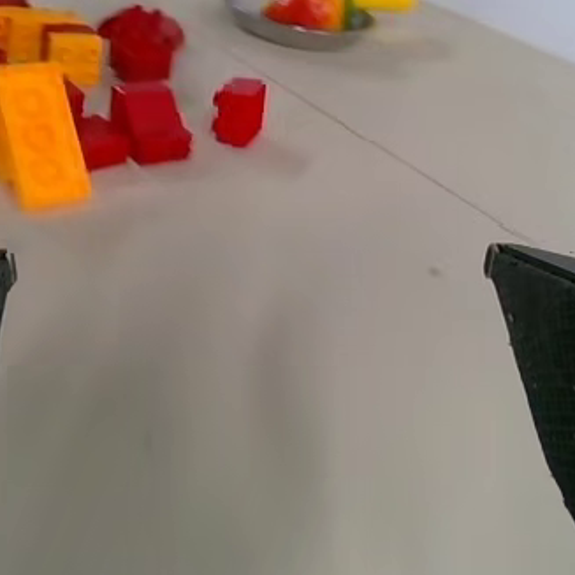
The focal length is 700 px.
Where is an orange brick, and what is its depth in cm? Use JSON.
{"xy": [30, 129], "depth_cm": 31.7}
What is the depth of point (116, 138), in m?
0.360
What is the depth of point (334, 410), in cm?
23.6
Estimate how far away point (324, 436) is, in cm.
22.5
